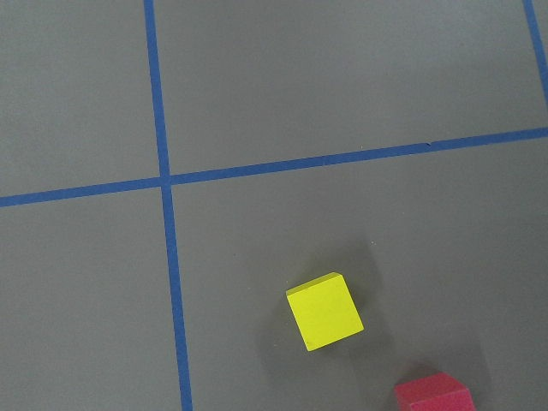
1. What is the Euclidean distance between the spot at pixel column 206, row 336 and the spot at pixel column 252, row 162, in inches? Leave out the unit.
6.9
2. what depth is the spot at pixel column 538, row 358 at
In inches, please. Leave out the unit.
14.7
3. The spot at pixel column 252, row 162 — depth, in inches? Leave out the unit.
15.7
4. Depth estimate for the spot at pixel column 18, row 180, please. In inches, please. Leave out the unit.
15.7
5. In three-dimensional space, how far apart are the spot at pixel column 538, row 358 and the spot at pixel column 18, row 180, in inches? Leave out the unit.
21.1
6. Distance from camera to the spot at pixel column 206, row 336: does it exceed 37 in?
no
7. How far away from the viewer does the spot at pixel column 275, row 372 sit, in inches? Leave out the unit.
14.8
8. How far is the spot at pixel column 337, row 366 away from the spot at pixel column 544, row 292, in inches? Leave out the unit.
8.3
